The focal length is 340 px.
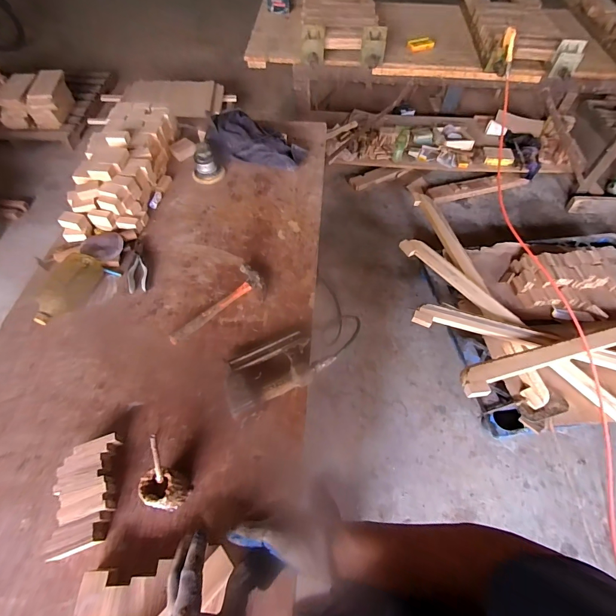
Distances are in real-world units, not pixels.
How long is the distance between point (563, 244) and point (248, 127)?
173.9cm

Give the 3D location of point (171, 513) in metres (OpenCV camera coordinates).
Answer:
(-0.269, 0.404, 0.669)

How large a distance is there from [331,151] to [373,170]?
1.292 feet

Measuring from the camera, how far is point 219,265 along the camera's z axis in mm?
1010

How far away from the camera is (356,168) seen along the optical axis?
2385 mm

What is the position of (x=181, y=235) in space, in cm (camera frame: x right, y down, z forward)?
(-40.1, -22.8, 107.8)

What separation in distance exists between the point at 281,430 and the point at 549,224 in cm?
237.3

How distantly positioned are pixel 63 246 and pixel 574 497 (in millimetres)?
2007

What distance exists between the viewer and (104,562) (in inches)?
24.90

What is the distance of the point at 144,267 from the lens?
3.279 ft

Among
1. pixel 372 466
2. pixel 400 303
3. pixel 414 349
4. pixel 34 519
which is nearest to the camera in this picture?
pixel 34 519

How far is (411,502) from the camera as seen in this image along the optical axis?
1.313 metres

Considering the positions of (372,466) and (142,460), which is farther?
(372,466)

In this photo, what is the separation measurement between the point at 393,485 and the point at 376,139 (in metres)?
2.023

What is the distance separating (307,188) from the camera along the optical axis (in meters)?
1.192

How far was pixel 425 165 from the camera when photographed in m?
2.240

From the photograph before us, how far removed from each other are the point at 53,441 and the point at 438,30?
2.405 m

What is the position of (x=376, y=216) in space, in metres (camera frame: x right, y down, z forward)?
(0.427, -0.569, 2.122)

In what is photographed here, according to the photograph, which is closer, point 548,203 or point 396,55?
point 396,55

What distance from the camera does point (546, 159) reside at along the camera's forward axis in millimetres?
2206

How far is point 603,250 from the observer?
187.1cm

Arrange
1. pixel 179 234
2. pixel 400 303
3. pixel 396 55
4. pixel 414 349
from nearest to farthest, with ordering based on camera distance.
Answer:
1. pixel 179 234
2. pixel 414 349
3. pixel 400 303
4. pixel 396 55

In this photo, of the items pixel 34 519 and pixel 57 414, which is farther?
pixel 57 414
